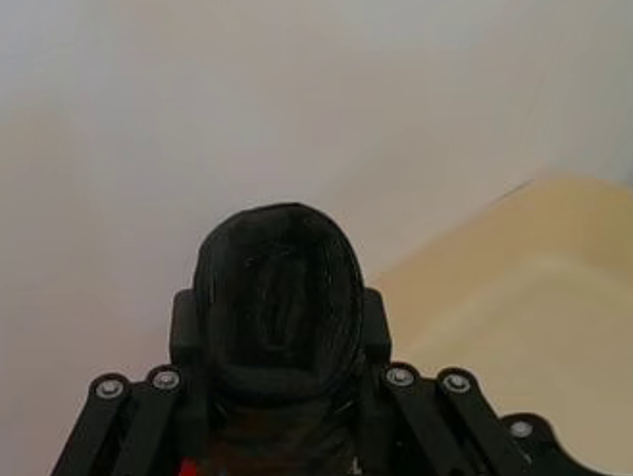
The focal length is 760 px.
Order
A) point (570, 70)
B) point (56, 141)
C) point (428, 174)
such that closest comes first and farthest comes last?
1. point (56, 141)
2. point (428, 174)
3. point (570, 70)

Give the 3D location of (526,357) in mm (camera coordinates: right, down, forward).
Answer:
(145, 83, 539)

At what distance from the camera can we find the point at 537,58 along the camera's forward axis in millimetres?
509

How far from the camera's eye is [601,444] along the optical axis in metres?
0.482

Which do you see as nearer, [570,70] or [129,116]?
[129,116]

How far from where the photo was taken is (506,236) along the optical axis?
1.889ft

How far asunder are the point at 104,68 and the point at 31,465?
18.0 centimetres

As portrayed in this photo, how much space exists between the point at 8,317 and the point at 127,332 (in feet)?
0.207

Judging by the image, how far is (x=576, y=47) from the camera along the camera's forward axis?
54.5cm

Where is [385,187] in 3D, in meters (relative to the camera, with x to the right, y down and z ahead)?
(0.039, -0.029, 0.442)

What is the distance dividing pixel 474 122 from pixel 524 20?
6.8 centimetres

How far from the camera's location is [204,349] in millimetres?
161

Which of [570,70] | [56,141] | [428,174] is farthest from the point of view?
[570,70]

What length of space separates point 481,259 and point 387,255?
0.113 metres

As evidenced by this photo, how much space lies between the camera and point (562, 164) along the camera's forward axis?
24.42 inches

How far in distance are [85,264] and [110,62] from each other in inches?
3.26

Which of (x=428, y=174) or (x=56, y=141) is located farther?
(x=428, y=174)

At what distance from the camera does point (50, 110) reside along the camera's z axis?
0.258 metres

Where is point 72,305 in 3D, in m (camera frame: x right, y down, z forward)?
(-0.101, 0.028, 0.304)

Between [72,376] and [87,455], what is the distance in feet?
0.649

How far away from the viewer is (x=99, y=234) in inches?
11.74

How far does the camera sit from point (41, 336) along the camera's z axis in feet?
0.981
